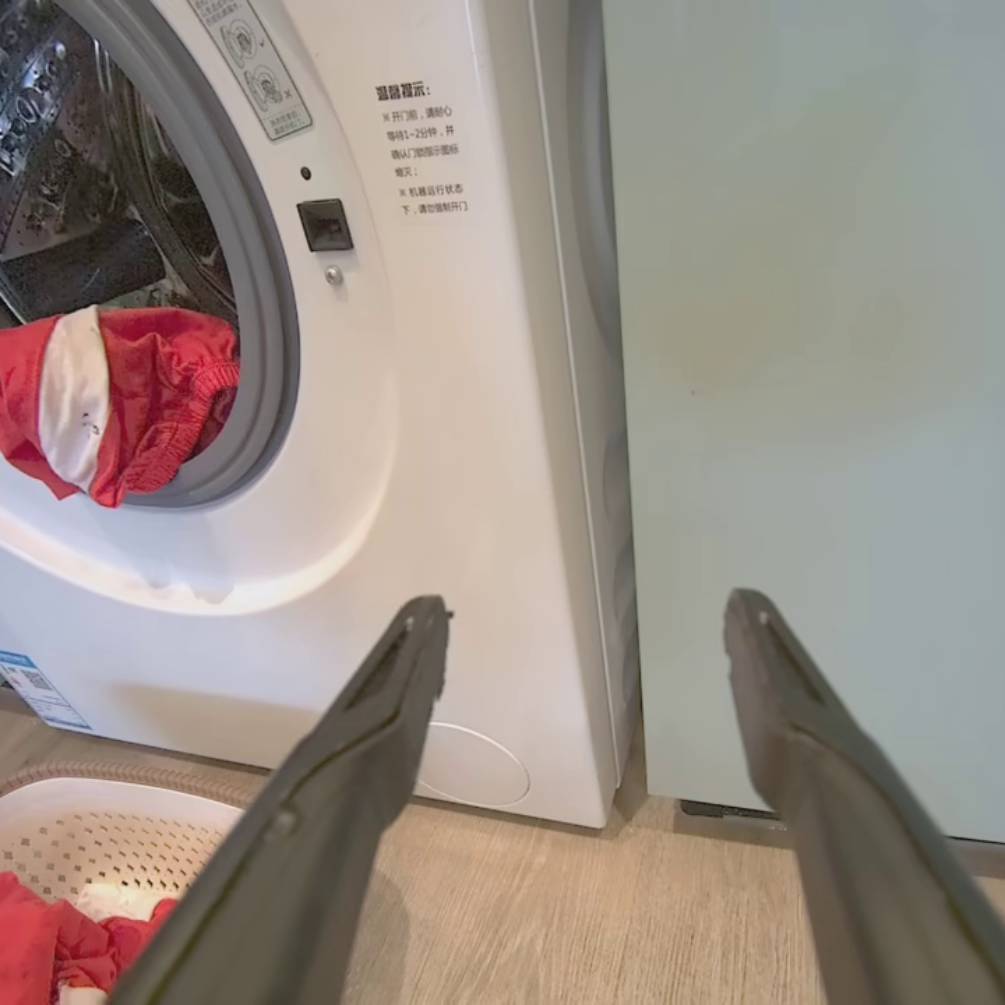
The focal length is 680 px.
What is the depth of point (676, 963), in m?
0.475
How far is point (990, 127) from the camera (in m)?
0.223
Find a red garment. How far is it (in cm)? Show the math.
Position in the image: (99, 385)
Endpoints: (101, 311), (101, 504)
Apparent size = 504 - 311 = 193 px
Physical size ≈ 11.3 cm
Distance from the camera = focal length × physical size / apparent size = 680 × 11.3 / 193 = 39.8 cm
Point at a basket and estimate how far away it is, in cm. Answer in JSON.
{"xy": [81, 825], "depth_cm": 49.6}
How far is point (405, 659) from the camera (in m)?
0.084
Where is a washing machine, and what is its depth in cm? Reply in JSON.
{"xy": [292, 165], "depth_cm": 29.4}
